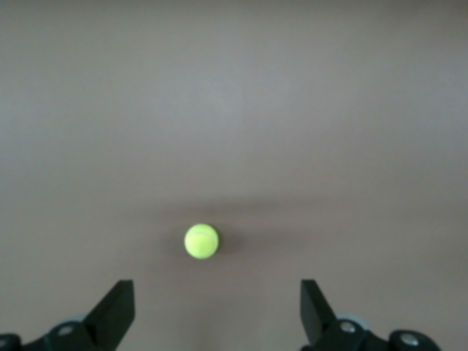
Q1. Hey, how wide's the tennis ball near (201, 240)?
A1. 6.7 cm

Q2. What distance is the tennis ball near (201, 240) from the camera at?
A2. 54.5 cm

